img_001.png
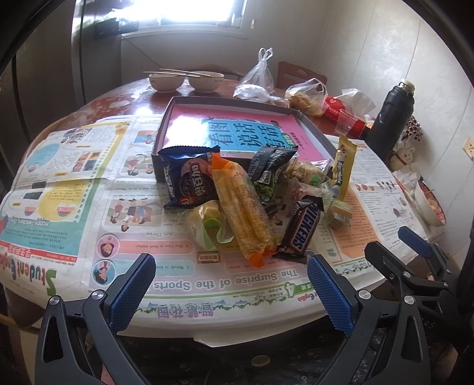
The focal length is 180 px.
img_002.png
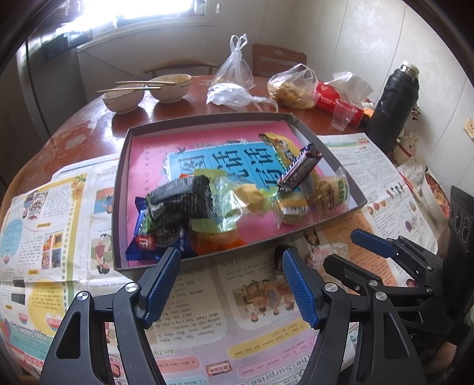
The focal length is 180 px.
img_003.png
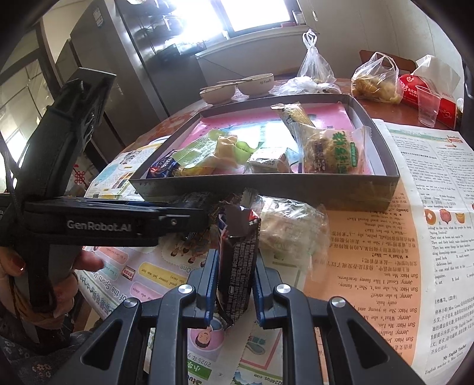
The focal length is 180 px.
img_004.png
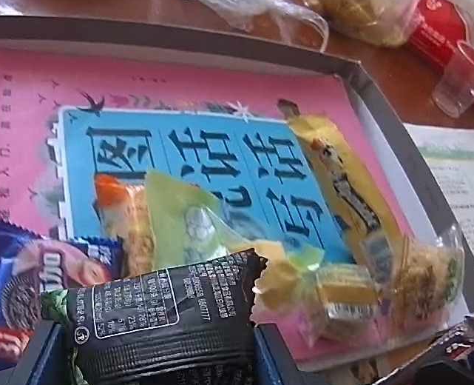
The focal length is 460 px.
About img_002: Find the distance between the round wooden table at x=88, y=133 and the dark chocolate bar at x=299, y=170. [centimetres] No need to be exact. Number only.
44

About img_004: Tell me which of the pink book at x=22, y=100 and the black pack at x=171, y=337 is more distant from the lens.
pink book

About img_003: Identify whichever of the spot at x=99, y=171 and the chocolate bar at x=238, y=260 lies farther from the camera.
spot at x=99, y=171

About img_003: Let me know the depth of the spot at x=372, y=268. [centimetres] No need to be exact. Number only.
10

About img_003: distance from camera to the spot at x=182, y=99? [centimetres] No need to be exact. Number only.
98

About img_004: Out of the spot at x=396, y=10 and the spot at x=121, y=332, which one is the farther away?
spot at x=396, y=10

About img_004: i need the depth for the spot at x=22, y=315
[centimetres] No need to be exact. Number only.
15

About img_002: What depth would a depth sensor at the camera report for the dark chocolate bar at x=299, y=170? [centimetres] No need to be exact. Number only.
20

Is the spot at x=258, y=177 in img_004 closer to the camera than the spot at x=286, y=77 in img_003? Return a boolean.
True

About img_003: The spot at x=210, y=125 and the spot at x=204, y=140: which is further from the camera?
spot at x=210, y=125

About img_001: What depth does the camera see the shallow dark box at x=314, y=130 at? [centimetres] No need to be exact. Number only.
35

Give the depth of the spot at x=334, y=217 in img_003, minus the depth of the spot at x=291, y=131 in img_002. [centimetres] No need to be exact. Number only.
-18

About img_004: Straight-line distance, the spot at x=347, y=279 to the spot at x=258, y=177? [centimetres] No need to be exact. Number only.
9

